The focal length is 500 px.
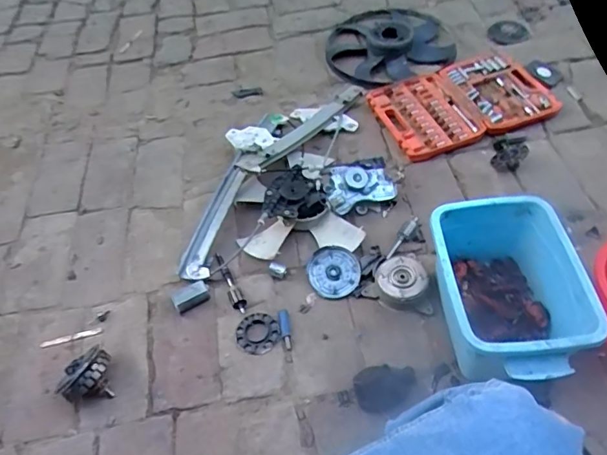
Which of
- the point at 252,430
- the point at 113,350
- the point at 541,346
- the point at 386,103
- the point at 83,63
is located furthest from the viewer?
the point at 83,63

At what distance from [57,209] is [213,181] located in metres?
0.376

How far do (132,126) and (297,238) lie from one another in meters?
0.597

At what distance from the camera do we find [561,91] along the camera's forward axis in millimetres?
1155

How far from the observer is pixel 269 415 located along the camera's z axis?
31.25 inches

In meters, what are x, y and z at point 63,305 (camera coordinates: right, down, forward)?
(-0.464, 0.151, 0.957)

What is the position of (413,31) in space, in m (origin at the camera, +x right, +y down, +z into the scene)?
(0.277, -0.494, 1.252)

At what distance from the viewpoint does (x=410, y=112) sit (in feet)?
3.697

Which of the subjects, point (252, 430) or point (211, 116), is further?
point (211, 116)

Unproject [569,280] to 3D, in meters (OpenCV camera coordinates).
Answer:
(0.391, 0.078, 0.731)

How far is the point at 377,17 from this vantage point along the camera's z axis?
1291 millimetres

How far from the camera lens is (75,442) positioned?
790 millimetres

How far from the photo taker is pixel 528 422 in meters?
0.293

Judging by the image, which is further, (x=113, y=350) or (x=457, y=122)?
(x=457, y=122)

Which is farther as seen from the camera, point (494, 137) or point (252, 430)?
point (494, 137)

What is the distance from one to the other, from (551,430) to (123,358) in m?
0.778

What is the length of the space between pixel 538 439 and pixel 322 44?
119.9cm

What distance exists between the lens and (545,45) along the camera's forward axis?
4.100ft

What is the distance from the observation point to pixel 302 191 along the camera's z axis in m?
0.985

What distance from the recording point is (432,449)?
11.66 inches

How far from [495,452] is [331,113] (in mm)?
964

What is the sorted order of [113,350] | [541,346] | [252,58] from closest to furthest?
[541,346] < [113,350] < [252,58]

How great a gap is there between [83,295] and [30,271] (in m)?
0.136
